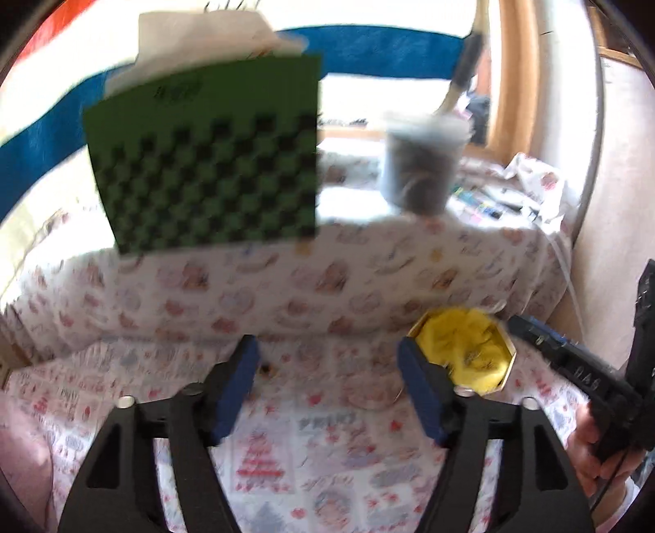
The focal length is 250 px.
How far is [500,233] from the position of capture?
0.228 metres

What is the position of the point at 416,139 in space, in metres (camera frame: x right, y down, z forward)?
(0.077, -0.115, 0.185)

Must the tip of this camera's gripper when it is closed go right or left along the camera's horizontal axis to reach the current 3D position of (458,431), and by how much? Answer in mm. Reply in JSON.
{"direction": "right", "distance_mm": 40}

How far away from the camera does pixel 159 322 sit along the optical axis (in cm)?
23.7

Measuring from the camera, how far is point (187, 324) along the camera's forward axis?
245mm

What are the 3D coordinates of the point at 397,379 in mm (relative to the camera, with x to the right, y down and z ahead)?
(75, 112, 241)

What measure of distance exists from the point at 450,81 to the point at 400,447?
0.336 m

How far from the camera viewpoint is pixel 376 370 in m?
0.250

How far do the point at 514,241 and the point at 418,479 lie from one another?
0.273 metres

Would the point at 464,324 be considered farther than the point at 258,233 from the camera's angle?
Yes

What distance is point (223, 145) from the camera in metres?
0.128

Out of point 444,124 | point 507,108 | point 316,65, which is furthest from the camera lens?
point 507,108

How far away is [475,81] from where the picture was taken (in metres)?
0.327

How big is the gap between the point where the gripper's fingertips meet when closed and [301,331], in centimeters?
15.3

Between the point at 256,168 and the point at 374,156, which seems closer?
the point at 256,168

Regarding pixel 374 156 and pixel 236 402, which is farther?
pixel 374 156

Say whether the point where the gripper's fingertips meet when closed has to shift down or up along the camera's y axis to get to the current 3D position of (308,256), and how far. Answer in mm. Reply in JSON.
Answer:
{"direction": "up", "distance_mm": 50}

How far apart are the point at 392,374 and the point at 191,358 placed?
22.3 cm

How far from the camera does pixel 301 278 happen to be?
0.759 feet

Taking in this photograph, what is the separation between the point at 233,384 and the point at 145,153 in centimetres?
14.8

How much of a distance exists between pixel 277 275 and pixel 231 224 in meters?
0.074

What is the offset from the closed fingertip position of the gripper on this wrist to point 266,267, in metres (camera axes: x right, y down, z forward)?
(-0.053, -0.040, 0.088)

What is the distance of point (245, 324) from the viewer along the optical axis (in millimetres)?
261

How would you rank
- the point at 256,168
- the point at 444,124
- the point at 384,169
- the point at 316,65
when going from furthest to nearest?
the point at 384,169 > the point at 444,124 > the point at 256,168 > the point at 316,65

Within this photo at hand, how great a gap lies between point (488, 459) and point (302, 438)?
181 mm

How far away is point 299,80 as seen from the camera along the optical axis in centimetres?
11.1

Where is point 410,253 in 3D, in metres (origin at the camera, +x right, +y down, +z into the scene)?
(0.081, -0.019, 0.233)
